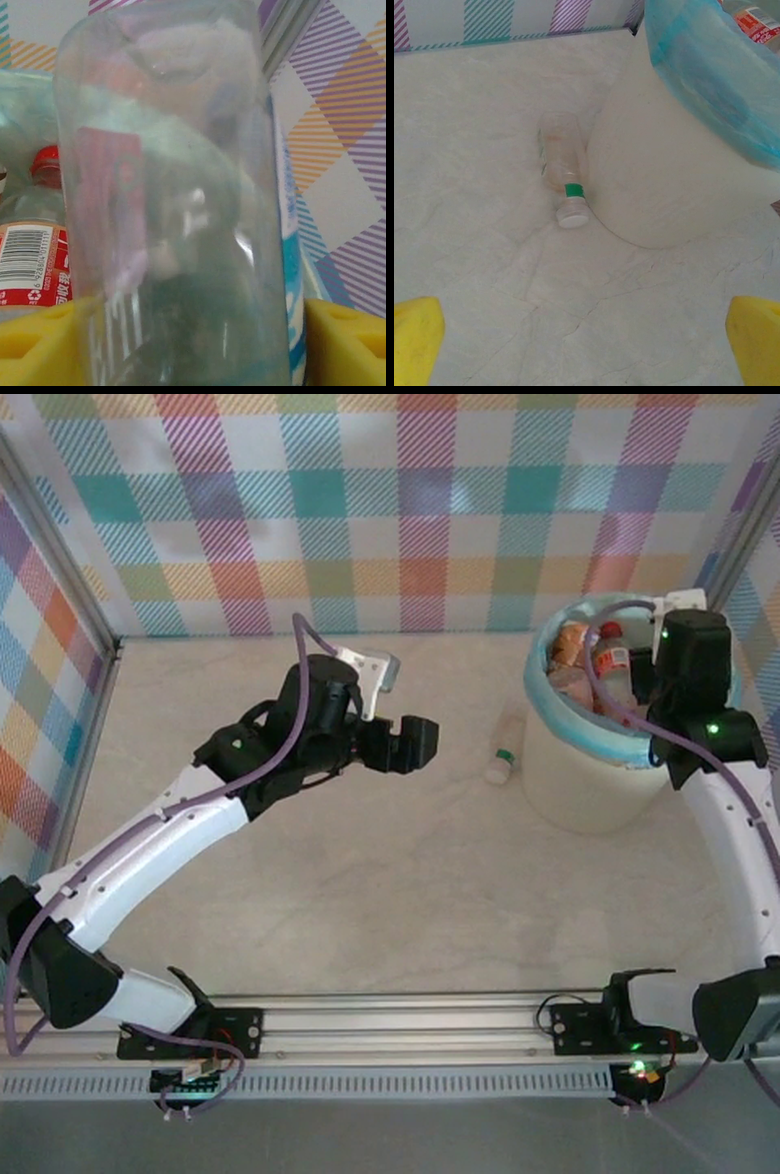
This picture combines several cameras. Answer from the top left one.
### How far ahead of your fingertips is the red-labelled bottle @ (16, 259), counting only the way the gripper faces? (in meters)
0.045 m

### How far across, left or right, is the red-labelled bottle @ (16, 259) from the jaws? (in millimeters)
81 mm to the left

